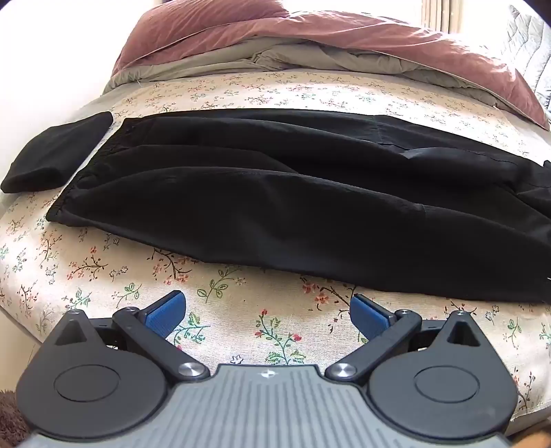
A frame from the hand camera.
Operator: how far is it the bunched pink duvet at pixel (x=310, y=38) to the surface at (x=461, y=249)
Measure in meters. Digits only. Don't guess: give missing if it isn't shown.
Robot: 0.678
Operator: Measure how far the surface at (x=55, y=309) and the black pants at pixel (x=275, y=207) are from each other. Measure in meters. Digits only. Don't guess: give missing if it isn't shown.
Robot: 0.247
